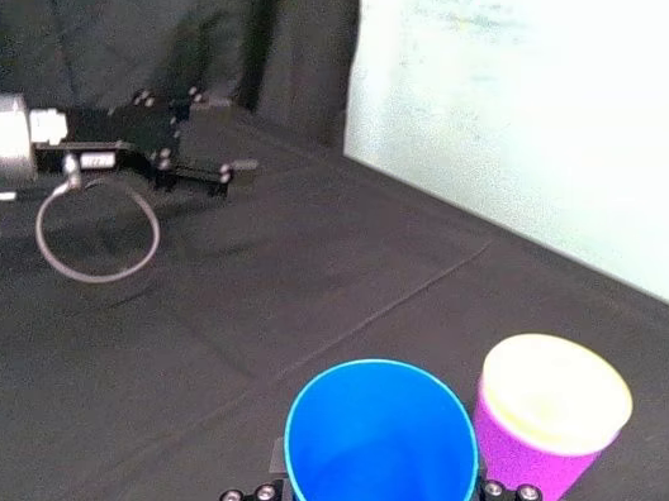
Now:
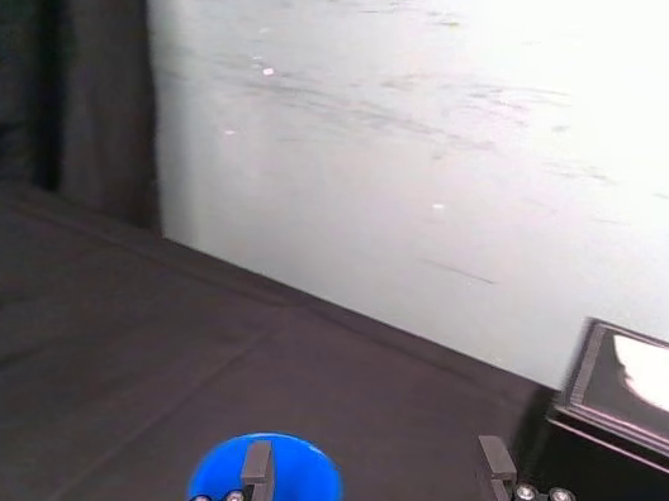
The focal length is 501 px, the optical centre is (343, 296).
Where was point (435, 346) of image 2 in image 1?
[647, 296]
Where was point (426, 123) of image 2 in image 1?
[654, 63]
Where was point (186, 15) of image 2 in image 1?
out of view
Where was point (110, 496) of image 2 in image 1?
hidden
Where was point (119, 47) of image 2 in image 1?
out of view
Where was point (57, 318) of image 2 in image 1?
[277, 219]
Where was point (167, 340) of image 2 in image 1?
[377, 251]
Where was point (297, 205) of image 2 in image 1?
[480, 147]
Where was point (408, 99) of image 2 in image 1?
[638, 35]
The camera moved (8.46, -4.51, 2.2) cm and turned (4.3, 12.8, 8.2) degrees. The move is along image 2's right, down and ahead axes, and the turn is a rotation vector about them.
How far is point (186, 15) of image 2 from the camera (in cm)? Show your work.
Same point in image 1: out of view, so can't triangulate
Depth by eye ≈ 81.6 cm
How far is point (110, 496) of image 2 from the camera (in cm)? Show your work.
Same point in image 1: hidden, so can't triangulate
Depth by eye ≈ 32.3 cm
